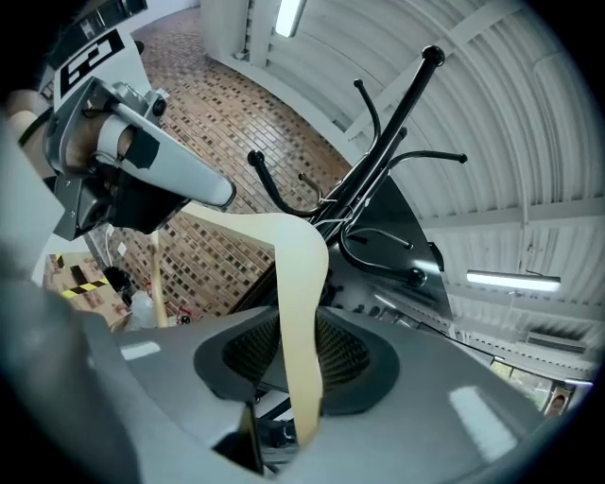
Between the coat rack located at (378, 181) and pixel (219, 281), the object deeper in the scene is pixel (219, 281).
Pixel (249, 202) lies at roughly 1.01 meters from the camera.
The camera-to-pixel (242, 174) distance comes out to 0.99 meters.
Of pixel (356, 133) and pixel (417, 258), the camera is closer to pixel (417, 258).
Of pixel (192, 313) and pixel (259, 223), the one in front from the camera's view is pixel (259, 223).
